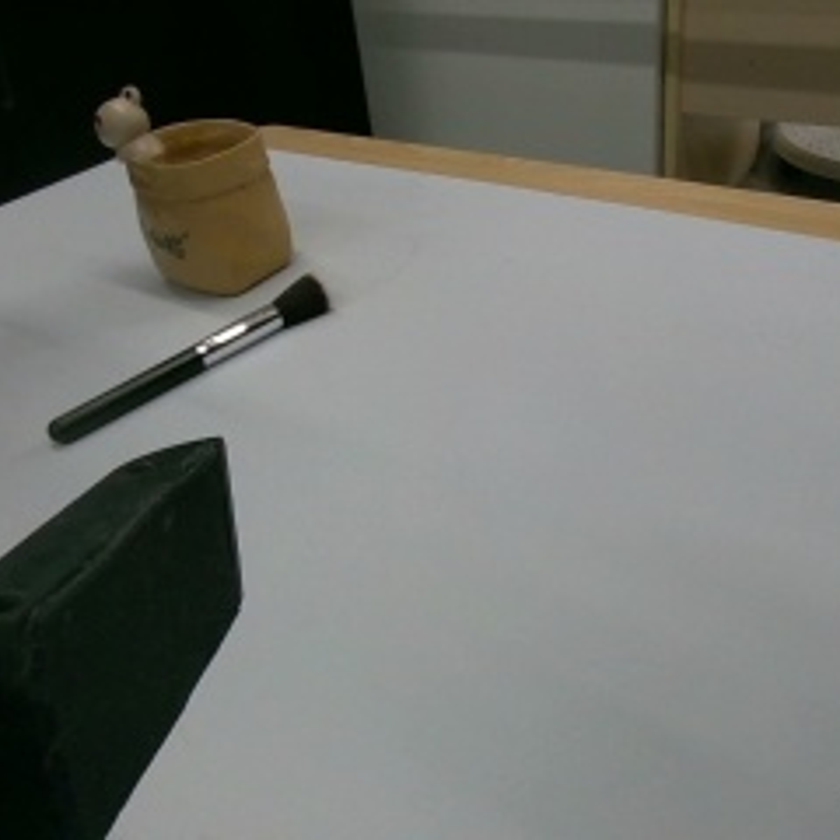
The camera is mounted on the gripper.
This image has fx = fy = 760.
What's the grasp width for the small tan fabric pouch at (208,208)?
approximately 76 millimeters
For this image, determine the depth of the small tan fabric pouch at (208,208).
approximately 396 millimeters
